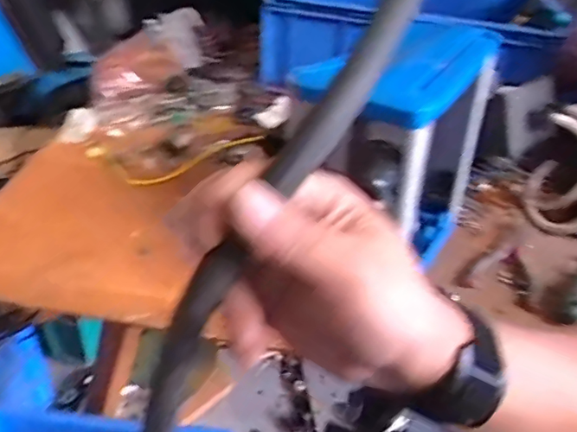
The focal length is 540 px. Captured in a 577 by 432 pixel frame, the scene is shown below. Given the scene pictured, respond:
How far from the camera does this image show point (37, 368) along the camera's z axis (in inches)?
40.27

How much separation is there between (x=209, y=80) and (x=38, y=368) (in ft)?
2.087

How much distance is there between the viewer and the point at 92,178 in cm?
75.8

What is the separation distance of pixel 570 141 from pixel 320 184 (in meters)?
0.606

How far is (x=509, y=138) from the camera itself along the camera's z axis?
723mm

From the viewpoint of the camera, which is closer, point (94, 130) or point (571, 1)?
point (94, 130)

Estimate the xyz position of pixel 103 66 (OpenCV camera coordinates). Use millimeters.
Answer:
(-295, -239, 854)

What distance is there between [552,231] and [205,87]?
56.9cm

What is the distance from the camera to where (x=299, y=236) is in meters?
0.208

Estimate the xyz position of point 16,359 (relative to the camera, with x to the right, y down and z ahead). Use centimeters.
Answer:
(-50.9, 27.0, 99.9)

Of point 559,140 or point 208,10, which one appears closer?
point 559,140

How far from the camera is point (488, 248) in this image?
68.7 centimetres

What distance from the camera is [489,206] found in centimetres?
74.8

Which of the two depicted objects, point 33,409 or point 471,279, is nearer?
point 471,279

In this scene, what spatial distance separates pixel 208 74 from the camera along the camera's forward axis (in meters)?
0.910

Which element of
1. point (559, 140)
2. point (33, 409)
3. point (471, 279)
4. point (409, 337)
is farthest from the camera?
point (33, 409)

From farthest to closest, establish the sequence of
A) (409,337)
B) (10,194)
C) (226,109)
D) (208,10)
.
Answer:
(208,10), (226,109), (10,194), (409,337)

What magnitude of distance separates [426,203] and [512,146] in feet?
0.474

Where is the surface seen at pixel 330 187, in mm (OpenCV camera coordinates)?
(18, -12, 231)

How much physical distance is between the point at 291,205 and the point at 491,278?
0.502 m

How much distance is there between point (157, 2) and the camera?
1394 millimetres

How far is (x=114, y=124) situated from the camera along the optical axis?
880 mm

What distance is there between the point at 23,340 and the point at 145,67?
565 millimetres
